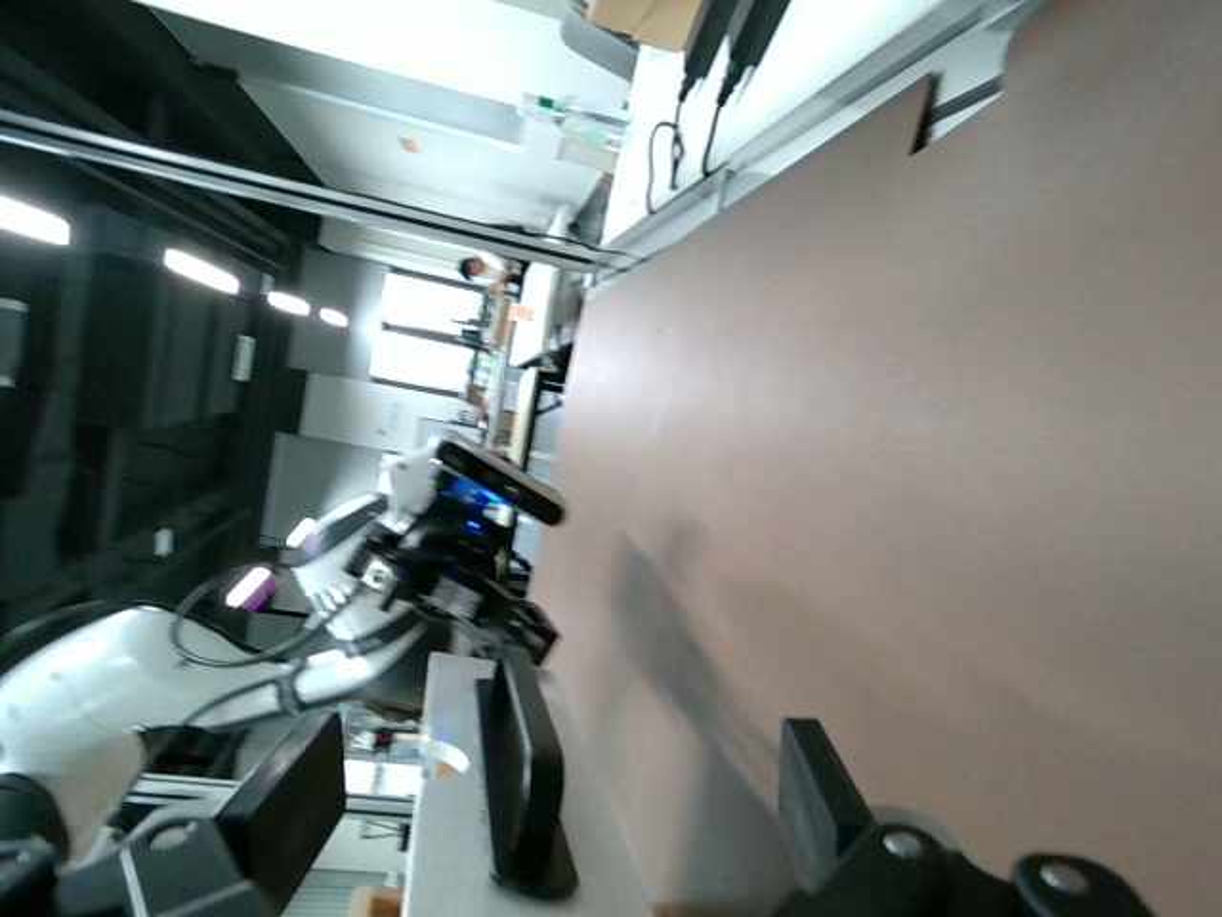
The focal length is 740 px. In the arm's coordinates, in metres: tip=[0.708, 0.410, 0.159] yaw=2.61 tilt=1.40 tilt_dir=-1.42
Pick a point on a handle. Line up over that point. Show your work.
Handle: at (520, 770)
Spot straight below the gripper: (1159, 786)
Error right in the image: about -0.081 m
Error up in the image: about 0.021 m
Image right, in the arm's axes = (cos(yaw), sin(yaw)) = (cos(2.61), sin(2.61)) = (-0.862, 0.507)
Image up, in the arm's axes = (-sin(yaw), cos(yaw)) = (-0.507, -0.862)
Move = error right * image right + error up * image up = -0.081 * (-0.862, 0.507) + 0.021 * (-0.507, -0.862) = (0.059, -0.059) m
Target = tip + move = (0.708, 0.410) + (0.059, -0.059) = (0.767, 0.351) m
Length of the move = sqrt(0.059^2 + (-0.059)^2) = 0.083 m
Lined up to begin with (within 0.02 m)? 0.083 >= 0.02, so no
